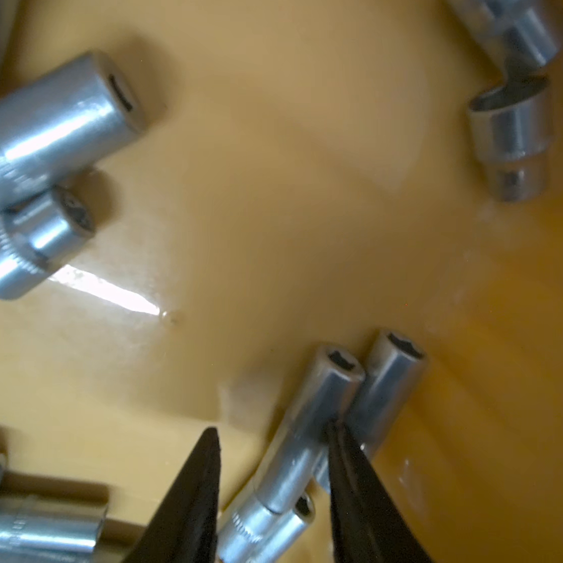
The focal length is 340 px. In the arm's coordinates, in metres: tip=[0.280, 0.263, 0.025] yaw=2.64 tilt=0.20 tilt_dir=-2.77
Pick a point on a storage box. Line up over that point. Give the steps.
Storage box: at (281, 167)
Spot straight below the gripper: (283, 447)
Error right in the picture ≈ 0.000 m
Error up in the picture ≈ 0.072 m
Picture right, in the arm's axes = (cos(yaw), sin(yaw)) = (cos(2.64), sin(2.64)) = (-0.877, 0.481)
Picture up, in the arm's axes = (-sin(yaw), cos(yaw)) = (-0.481, -0.877)
Move = error right × picture right + error up × picture up = 0.000 × (-0.877, 0.481) + 0.072 × (-0.481, -0.877) = (-0.035, -0.063) m
Goal = tip + move = (0.280, 0.263) + (-0.035, -0.063) = (0.245, 0.200) m
Length of the move = √((-0.035)² + (-0.063)²) = 0.072 m
Lined up before moving (within 0.02 m)? 0.072 ≥ 0.02, so no
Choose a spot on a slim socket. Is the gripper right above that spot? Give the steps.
Slim socket: at (313, 419)
Spot straight below the gripper: (283, 447)
Error right in the picture ≈ 0.007 m
Error up in the picture ≈ 0.010 m
Picture right, in the arm's axes = (cos(yaw), sin(yaw)) = (cos(2.64), sin(2.64)) = (-0.877, 0.481)
Picture up, in the arm's axes = (-sin(yaw), cos(yaw)) = (-0.481, -0.877)
Move = error right × picture right + error up × picture up = 0.007 × (-0.877, 0.481) + 0.010 × (-0.481, -0.877) = (-0.011, -0.005) m
Goal = tip + move = (0.280, 0.263) + (-0.011, -0.005) = (0.269, 0.258) m
Length of the move = √((-0.011)² + (-0.005)²) = 0.012 m
Lined up (within 0.02 m)? 0.012 < 0.02, so yes
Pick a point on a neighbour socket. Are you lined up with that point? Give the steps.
Neighbour socket: at (387, 376)
Spot straight below the gripper: (283, 447)
Error right in the picture ≈ 0.027 m
Error up in the picture ≈ 0.021 m
Picture right, in the arm's axes = (cos(yaw), sin(yaw)) = (cos(2.64), sin(2.64)) = (-0.877, 0.481)
Picture up, in the arm's axes = (-sin(yaw), cos(yaw)) = (-0.481, -0.877)
Move = error right × picture right + error up × picture up = 0.027 × (-0.877, 0.481) + 0.021 × (-0.481, -0.877) = (-0.034, -0.005) m
Goal = tip + move = (0.280, 0.263) + (-0.034, -0.005) = (0.246, 0.258) m
Length of the move = √((-0.034)² + (-0.005)²) = 0.034 m
Lined up (within 0.02 m)? 0.034 ≥ 0.02, so no
